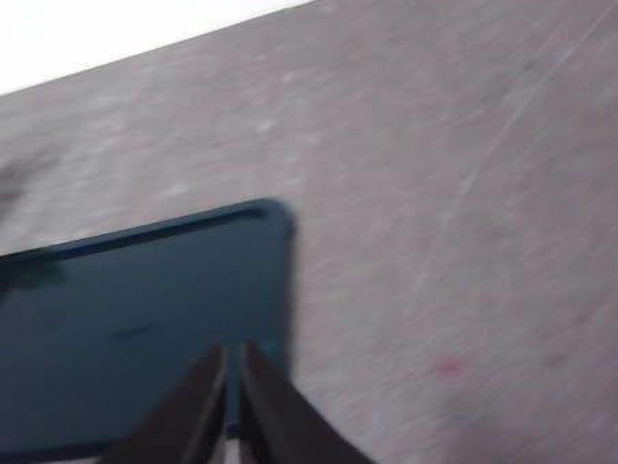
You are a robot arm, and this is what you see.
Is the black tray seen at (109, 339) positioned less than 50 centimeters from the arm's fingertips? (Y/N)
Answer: Y
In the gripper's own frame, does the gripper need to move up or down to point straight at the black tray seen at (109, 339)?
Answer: down
